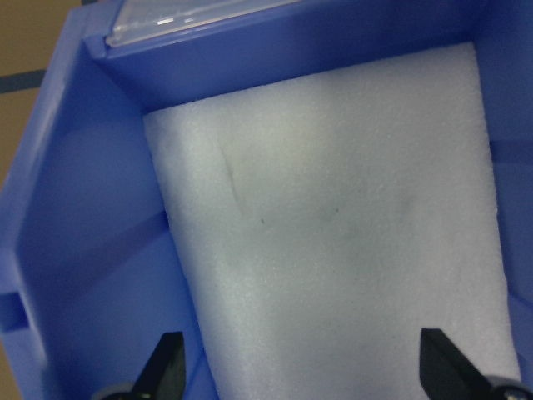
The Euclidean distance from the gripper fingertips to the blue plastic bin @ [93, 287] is 3.3 inches.
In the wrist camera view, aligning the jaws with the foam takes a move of 0.8 inches right and 2.0 inches up.
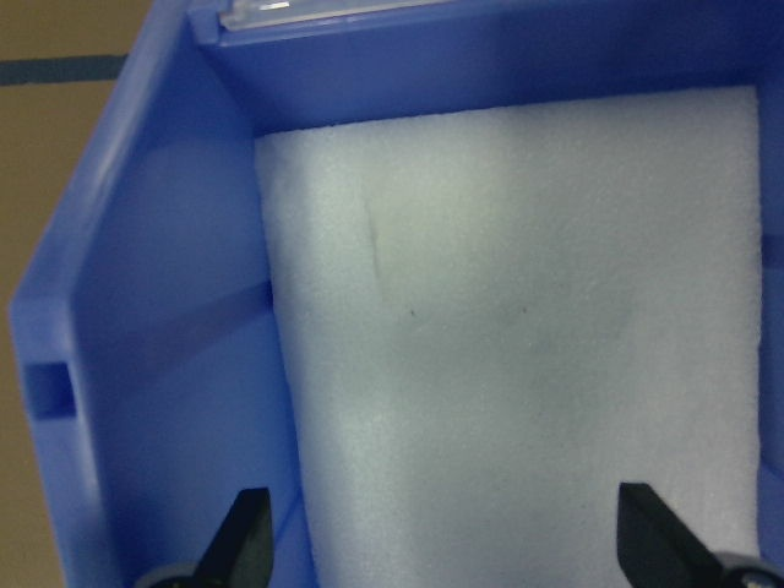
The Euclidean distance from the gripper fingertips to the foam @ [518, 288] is 3.2 inches.
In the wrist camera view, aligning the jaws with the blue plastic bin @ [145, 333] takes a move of 2.7 inches left and 2.0 inches up.
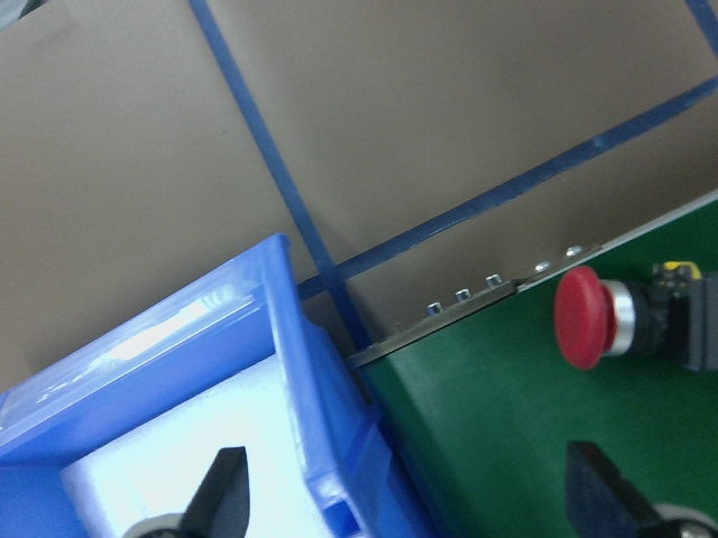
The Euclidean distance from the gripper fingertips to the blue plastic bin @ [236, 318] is 4.5 inches.
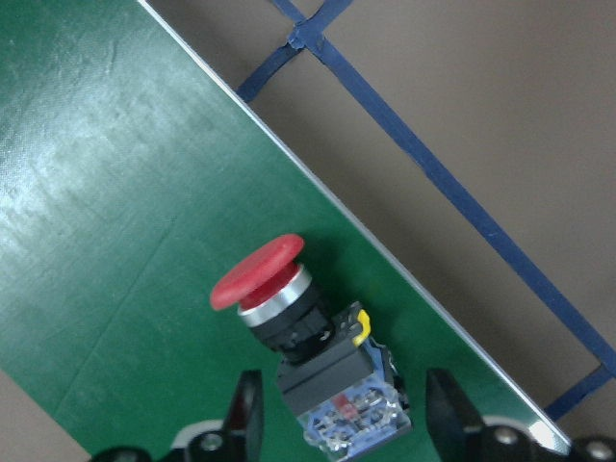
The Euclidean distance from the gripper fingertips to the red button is 2.0 inches.
